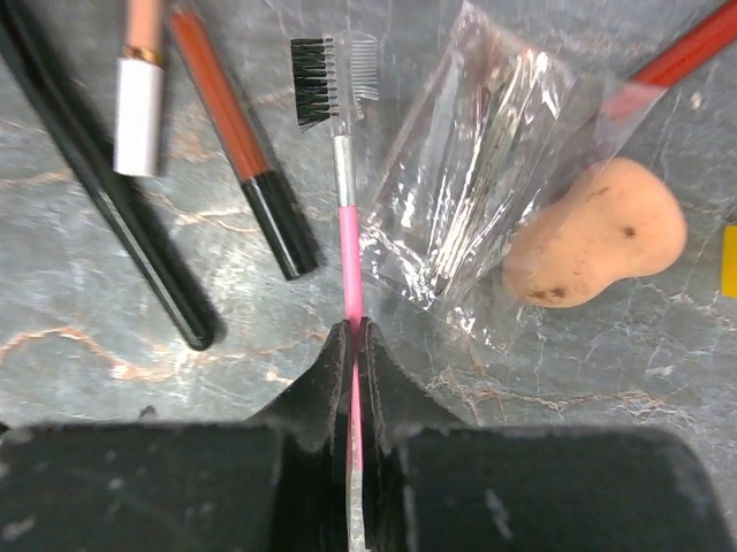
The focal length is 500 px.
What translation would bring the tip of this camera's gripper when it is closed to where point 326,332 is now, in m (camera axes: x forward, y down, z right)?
(0.039, 0.004, -0.013)

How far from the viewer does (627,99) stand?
0.168 metres

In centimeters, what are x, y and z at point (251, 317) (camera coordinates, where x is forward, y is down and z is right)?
(19.0, 1.6, -4.5)

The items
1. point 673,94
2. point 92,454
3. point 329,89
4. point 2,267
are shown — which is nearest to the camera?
point 92,454

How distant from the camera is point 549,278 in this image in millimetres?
153

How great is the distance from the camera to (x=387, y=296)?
186 millimetres

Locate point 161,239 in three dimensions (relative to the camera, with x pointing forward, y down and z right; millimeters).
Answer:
(189, -14, -79)

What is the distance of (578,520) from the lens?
31mm

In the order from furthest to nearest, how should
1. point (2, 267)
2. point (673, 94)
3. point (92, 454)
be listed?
point (2, 267), point (673, 94), point (92, 454)

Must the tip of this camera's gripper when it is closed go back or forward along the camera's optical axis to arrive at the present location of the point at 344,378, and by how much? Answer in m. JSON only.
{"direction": "back", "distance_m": 0.049}

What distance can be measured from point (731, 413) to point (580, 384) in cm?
5.6

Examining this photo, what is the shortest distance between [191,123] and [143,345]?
0.287 ft

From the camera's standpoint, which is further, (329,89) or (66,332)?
(66,332)

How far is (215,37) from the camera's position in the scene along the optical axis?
180mm

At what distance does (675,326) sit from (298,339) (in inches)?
5.44

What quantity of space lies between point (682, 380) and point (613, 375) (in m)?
0.025

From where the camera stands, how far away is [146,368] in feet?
0.638

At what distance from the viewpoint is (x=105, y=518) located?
0.100ft

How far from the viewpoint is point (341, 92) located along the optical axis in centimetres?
13.9

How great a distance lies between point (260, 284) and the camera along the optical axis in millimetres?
188

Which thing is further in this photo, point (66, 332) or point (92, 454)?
point (66, 332)

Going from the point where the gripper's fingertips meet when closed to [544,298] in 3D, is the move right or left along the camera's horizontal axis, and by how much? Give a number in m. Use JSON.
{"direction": "right", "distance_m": 0.059}

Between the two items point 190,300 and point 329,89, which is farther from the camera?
point 190,300

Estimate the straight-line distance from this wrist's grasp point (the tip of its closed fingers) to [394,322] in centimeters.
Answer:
3.9

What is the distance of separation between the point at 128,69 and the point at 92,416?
0.441 ft

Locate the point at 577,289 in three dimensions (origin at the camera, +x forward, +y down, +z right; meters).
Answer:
(0.153, 0.004, 0.064)

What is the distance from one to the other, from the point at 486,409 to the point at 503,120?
0.347ft
